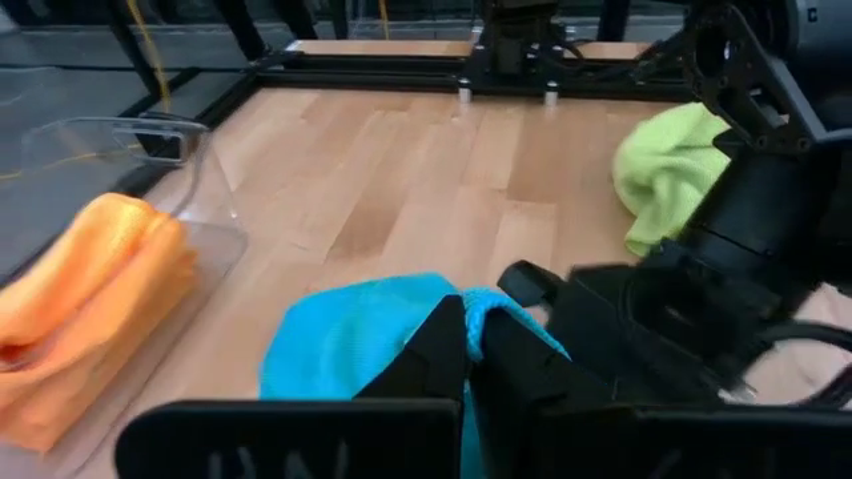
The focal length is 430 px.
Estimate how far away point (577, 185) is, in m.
0.403
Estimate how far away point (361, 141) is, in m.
0.501
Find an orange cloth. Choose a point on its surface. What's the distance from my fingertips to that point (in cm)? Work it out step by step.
Where the fingertips would meet: pixel (469, 319), depth: about 11.0 cm
Orange cloth: pixel (111, 278), depth: about 28.3 cm
Forward = object depth - fingertip depth = 28.3 - 11.0 = 17.3 cm
Right of the fingertips: about -22.2 cm
Down from the fingertips: about 0.4 cm
Straight-line distance = sqrt(forward^2 + right^2 + down^2) = sqrt(17.3^2 + (-22.2)^2 + 0.4^2) = 28.1 cm
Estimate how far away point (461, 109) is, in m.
0.527
